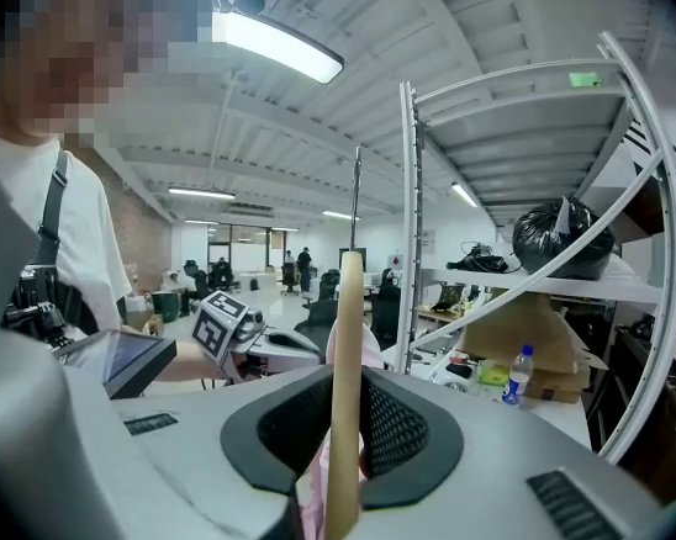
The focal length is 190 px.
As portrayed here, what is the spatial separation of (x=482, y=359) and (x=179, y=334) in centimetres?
425.5

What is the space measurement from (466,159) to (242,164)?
10.856 ft

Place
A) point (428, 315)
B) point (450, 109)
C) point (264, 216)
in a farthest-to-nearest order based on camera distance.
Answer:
point (264, 216), point (428, 315), point (450, 109)

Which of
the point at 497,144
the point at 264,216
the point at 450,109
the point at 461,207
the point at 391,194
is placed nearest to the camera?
the point at 450,109

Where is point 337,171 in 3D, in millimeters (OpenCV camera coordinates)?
(-23, -1812, 3196)

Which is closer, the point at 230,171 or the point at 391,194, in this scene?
the point at 230,171

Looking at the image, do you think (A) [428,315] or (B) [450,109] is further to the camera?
(A) [428,315]

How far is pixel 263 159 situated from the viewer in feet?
8.799

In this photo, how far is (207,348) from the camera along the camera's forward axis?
0.766ft

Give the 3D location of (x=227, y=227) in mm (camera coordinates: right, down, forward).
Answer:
(-3138, -1196, 4810)

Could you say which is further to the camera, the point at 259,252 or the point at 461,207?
the point at 259,252

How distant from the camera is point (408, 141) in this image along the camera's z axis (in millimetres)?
420

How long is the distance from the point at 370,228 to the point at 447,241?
2.244m

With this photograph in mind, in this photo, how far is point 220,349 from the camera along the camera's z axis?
22.9 centimetres

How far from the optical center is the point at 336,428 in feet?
0.261

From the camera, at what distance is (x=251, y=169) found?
2833mm

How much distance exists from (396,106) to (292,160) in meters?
1.882

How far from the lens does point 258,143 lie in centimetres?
221.2

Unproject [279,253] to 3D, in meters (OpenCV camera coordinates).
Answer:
(-1.701, -0.479, 5.272)

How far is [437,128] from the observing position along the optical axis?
428mm

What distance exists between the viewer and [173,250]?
4220 mm

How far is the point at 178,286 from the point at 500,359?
5356 millimetres

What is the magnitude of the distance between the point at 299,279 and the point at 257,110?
4503mm
